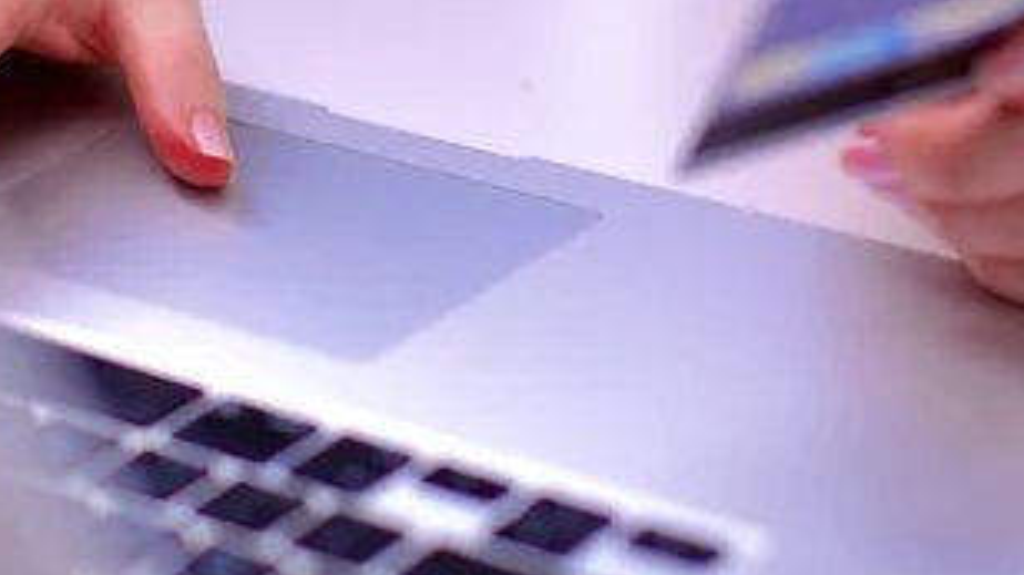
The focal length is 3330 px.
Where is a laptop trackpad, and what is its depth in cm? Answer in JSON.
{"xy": [284, 237], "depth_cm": 55.0}
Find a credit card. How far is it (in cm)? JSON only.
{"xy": [929, 8], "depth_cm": 46.9}
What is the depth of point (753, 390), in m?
0.497
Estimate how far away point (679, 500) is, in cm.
47.0
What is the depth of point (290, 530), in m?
0.458
